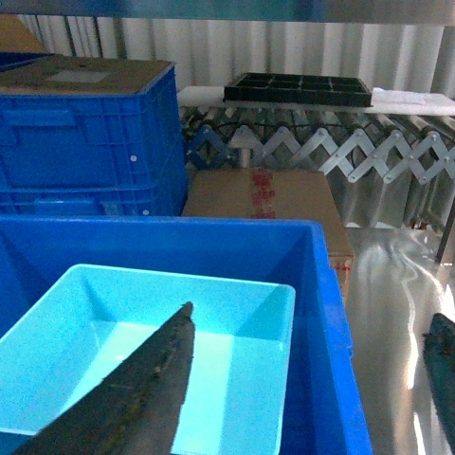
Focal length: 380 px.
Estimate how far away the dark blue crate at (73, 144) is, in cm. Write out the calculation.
Physical span ≈ 15.7 cm
Edge pixels: (66, 95), (79, 186)
Span in the image = √((79 - 66)² + (186 - 95)²) = 92 px
Depth = focal length · physical span / span in the image = 380 · 15.7 / 92 = 64.8 cm
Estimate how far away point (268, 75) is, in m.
1.49
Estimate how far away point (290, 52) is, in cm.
164.7
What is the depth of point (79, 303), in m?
0.55
